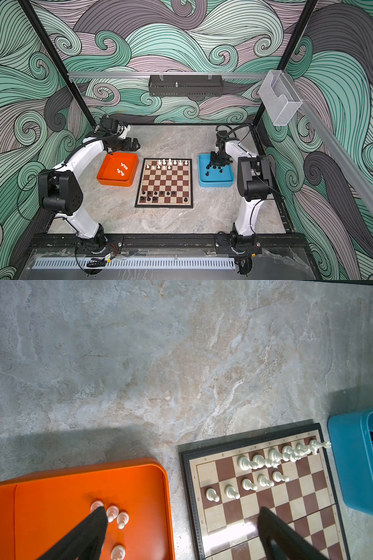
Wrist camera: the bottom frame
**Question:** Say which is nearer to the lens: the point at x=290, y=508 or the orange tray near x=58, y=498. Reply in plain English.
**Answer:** In this photo, of the point at x=290, y=508 and the orange tray near x=58, y=498, the one closer to the camera is the orange tray near x=58, y=498.

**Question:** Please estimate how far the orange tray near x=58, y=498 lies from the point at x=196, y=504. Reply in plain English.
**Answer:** Going straight from the orange tray near x=58, y=498 to the point at x=196, y=504 covers 18.6 centimetres.

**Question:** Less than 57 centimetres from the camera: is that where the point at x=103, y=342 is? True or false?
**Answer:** true

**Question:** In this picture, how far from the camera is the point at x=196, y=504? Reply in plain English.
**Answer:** The point at x=196, y=504 sits 23.1 centimetres from the camera.

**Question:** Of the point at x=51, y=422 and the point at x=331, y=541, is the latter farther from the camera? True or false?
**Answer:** true

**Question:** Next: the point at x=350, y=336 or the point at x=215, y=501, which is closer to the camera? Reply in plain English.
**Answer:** Comparing how far the point at x=350, y=336 and the point at x=215, y=501 are from the camera, the nearer is the point at x=215, y=501.

